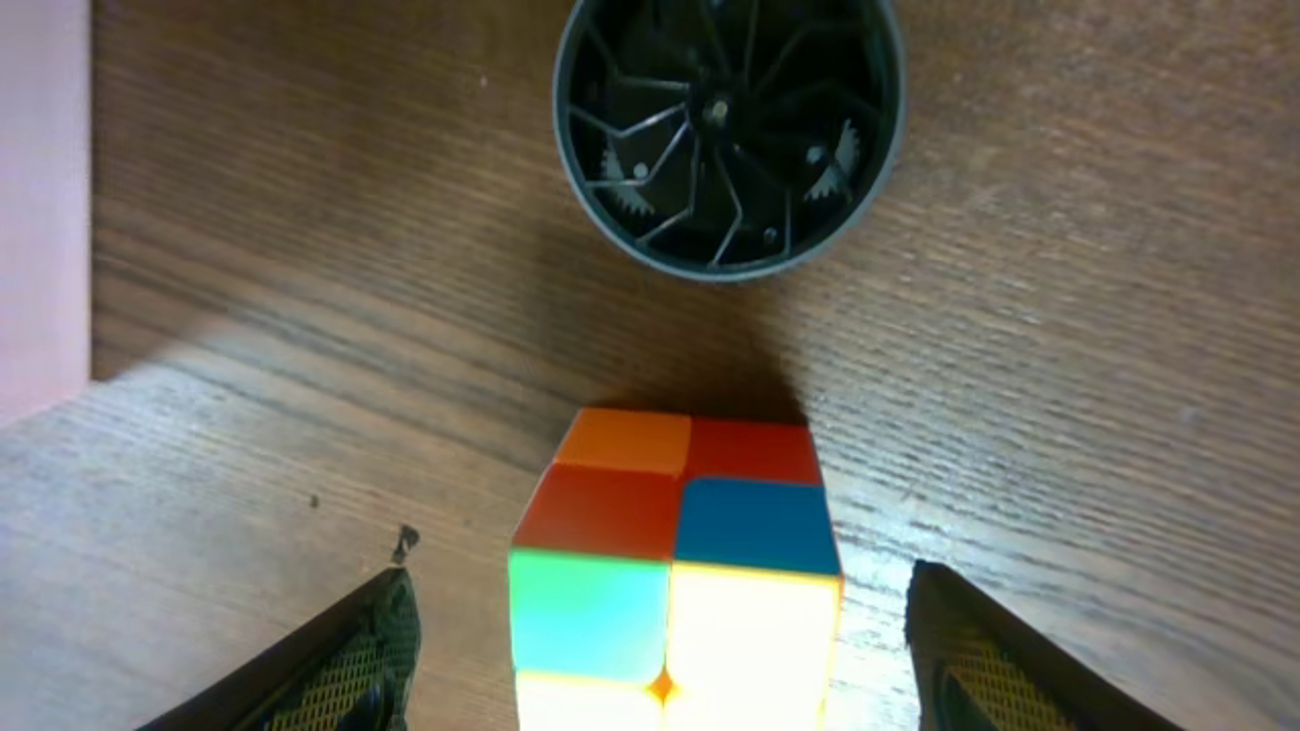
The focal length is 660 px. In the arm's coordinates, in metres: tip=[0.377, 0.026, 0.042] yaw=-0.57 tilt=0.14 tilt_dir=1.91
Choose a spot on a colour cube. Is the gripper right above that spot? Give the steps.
Colour cube: pixel (679, 577)
Spot straight below the gripper: (646, 580)
Offset right in the picture ≈ 0.005 m
Offset up in the picture ≈ 0.001 m
Picture right, in the arm's axes = (cos(yaw), sin(yaw)) = (cos(-0.57), sin(-0.57)) = (0.842, -0.540)
Picture up, in the arm's axes = (-sin(yaw), cos(yaw)) = (0.540, 0.842)
Move = offset right × picture right + offset up × picture up = 0.005 × (0.842, -0.540) + 0.001 × (0.540, 0.842) = (0.005, -0.002) m
Goal = tip + move = (0.377, 0.026) + (0.005, -0.002) = (0.382, 0.024) m
Length of the move = √(0.005² + (-0.002)²) = 0.005 m
Lined up (within 0.02 m)? 0.005 < 0.02, so yes
